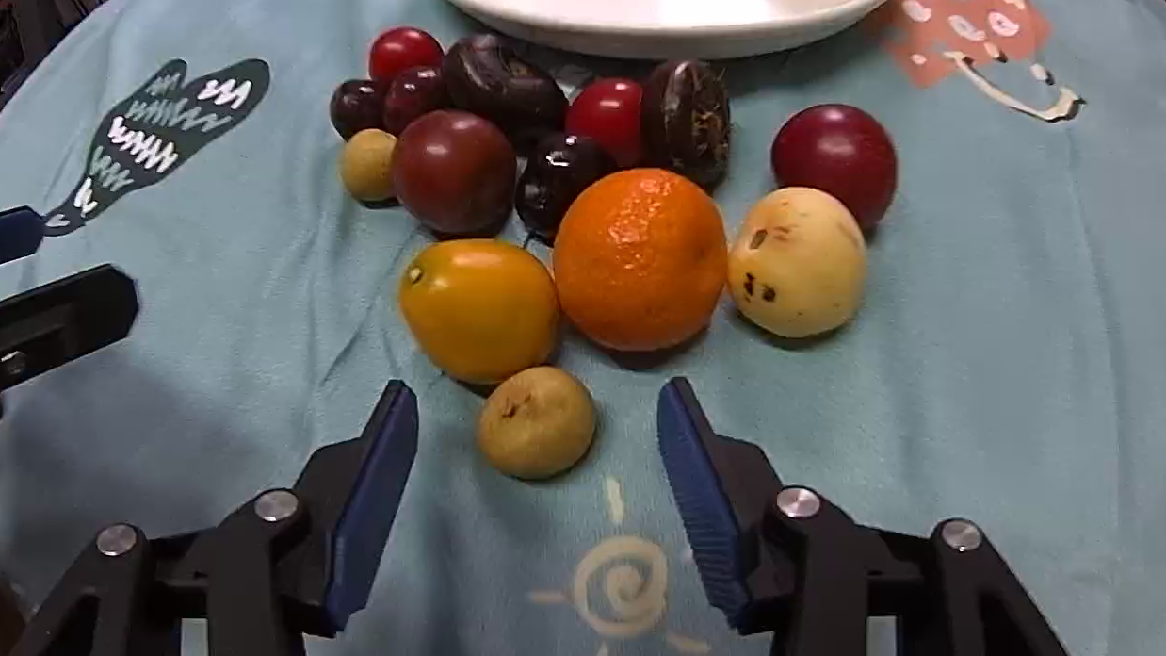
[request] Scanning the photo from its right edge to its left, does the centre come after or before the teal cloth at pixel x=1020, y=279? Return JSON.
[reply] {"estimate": "after"}
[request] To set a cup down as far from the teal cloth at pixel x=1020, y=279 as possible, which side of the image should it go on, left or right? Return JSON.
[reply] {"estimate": "left"}
